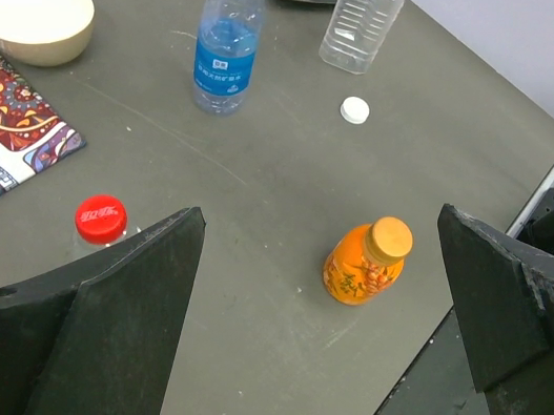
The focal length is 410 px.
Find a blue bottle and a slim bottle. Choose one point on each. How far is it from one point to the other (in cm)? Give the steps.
Blue bottle: pixel (232, 18), depth: about 40.2 cm
Slim bottle: pixel (366, 263), depth: about 37.2 cm
Difference across the image: about 26.5 cm
Depth difference = 40.2 - 37.2 = 3.0 cm
Straight-line distance = sqrt(difference across the image^2 + depth difference^2) = sqrt(26.5^2 + 3.0^2) = 26.7 cm
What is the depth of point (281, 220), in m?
0.469
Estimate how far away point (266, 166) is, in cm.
50.1
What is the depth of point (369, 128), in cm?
58.3
